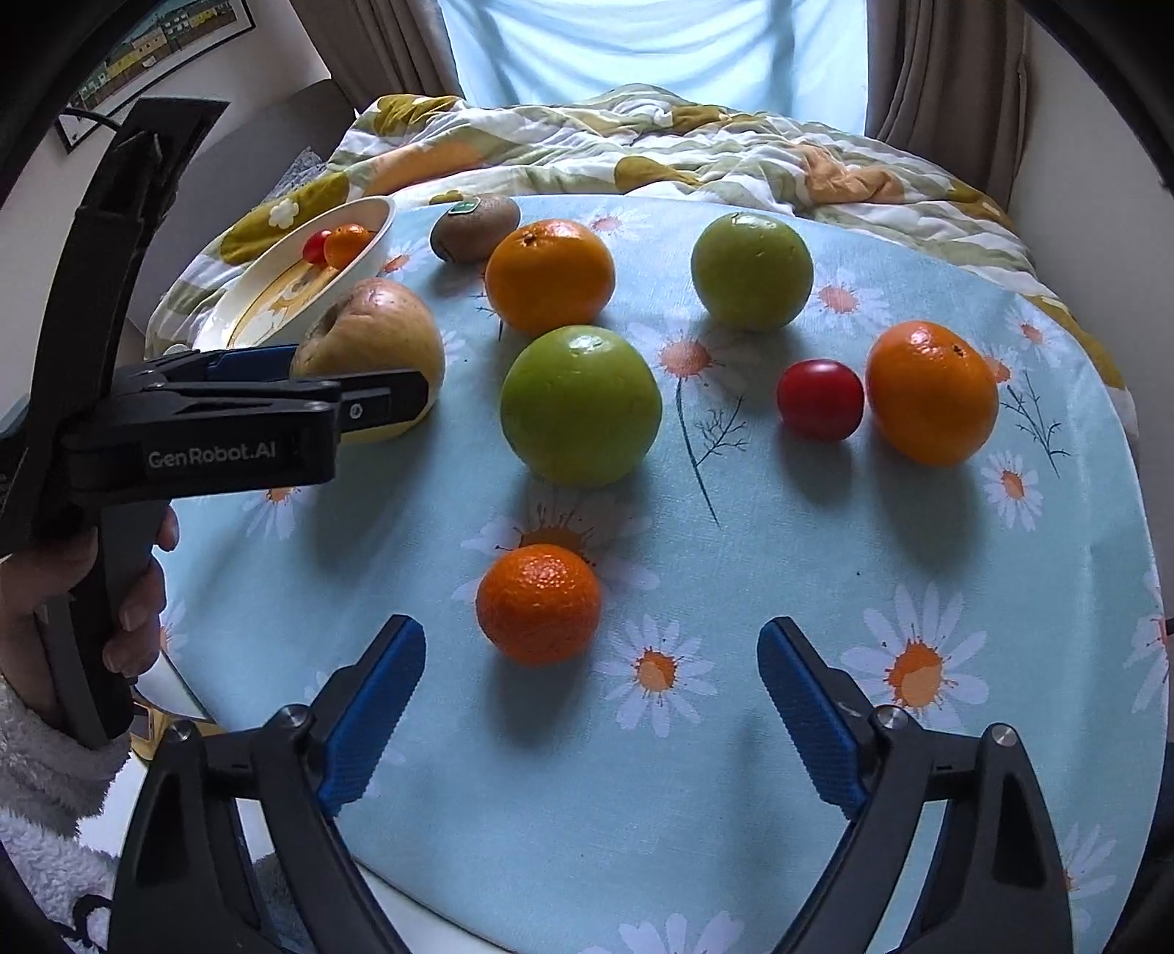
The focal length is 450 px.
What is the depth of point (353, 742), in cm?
6.7
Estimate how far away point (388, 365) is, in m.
0.150
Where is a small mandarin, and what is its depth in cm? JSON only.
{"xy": [539, 602], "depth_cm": 11.5}
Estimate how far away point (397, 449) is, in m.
0.189
